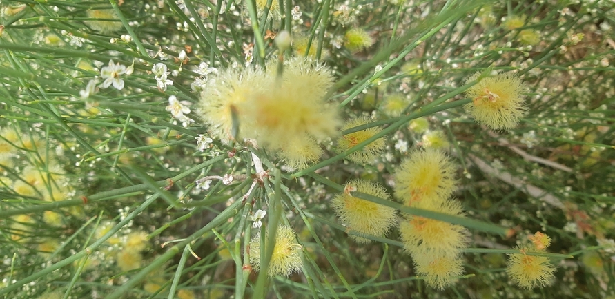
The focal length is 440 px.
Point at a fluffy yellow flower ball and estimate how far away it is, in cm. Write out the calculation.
Pixel: (497, 101)
Endpoints: (466, 92), (526, 109)
Apparent size = √((526 − 466)² + (109 − 92)²) = 62 px
True size ≈ 1.5 cm
Depth = focal length × true size ÷ apparent size = 440 × 1.5 ÷ 62 = 10.6 cm
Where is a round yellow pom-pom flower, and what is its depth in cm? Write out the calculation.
Pixel: (230, 100)
Endpoints: (211, 131), (249, 68)
Apparent size = √((249 − 211)² + (131 − 68)²) = 74 px
True size ≈ 1.4 cm
Depth = focal length × true size ÷ apparent size = 440 × 1.4 ÷ 74 = 8.3 cm
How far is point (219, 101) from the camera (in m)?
0.085
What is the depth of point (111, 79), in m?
0.089
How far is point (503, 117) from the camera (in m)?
0.104
